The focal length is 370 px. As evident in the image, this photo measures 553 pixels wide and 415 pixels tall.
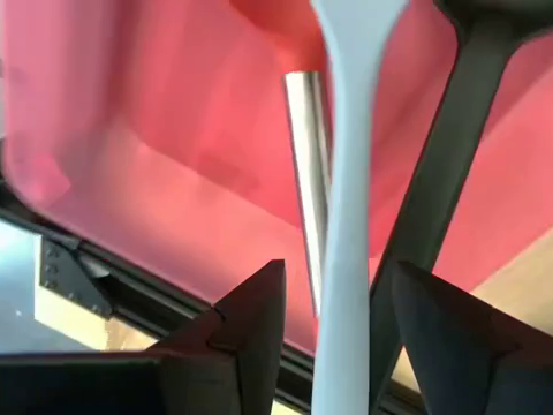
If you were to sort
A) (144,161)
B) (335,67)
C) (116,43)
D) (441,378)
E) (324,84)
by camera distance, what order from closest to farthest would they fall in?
(441,378)
(335,67)
(324,84)
(116,43)
(144,161)

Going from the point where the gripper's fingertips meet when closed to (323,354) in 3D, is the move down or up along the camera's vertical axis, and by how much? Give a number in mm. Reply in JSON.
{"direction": "down", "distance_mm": 34}

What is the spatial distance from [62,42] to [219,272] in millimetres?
124

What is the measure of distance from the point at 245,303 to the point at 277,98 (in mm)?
127

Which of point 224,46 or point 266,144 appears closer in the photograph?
point 224,46

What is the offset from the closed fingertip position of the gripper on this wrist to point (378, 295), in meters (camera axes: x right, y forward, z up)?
(0.017, 0.019, -0.011)

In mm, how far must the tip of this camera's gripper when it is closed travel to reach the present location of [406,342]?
26

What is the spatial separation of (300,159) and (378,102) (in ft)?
0.16

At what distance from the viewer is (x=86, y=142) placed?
0.653 ft

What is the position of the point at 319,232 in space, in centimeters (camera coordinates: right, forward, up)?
(1.8, 15.3, -1.0)

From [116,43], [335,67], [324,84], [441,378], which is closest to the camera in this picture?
[441,378]

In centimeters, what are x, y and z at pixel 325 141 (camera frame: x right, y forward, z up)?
(2.0, 15.0, 2.7)

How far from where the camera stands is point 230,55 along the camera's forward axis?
0.17 m

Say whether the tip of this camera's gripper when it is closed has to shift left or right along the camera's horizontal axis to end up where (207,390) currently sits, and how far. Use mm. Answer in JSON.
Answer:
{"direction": "left", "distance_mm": 28}

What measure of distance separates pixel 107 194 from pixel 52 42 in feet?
0.25

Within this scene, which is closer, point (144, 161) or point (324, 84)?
point (324, 84)

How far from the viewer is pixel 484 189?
0.18 meters

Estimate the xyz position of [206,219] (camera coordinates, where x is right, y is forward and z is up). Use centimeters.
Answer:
(-4.0, 22.2, -0.7)

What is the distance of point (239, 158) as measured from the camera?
209 mm

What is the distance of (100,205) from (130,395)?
6.97 inches

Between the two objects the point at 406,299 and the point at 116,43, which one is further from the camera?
the point at 116,43

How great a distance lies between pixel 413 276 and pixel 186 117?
15.3cm

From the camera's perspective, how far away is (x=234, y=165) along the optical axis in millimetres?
213

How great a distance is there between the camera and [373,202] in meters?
0.20

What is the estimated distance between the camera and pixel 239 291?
8.4 centimetres

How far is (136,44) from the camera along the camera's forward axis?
18.3 centimetres

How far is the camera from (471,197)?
0.18m
